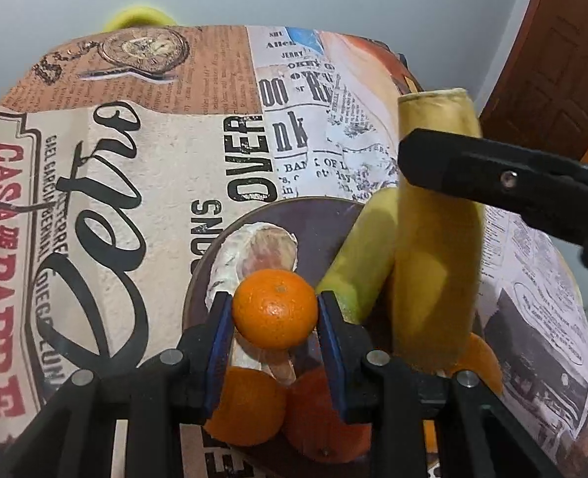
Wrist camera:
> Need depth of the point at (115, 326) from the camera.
14.7 cm
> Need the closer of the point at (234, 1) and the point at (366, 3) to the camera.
the point at (234, 1)
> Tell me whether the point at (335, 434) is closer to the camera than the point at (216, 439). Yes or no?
yes
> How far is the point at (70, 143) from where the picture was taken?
21.5 cm
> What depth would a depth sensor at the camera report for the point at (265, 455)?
11.2 cm
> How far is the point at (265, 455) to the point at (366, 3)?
147.4 cm
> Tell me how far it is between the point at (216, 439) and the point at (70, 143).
27.0 cm
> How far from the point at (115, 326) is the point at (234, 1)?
117.7 cm
